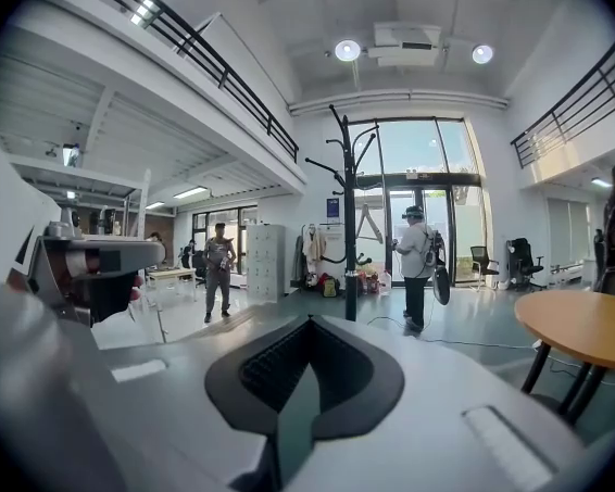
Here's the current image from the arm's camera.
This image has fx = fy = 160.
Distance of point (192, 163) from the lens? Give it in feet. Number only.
8.3

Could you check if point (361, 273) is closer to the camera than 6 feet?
no

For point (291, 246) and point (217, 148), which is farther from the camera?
point (291, 246)

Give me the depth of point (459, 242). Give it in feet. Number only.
9.6

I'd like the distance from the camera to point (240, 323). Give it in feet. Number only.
7.9

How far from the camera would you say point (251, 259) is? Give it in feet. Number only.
12.7

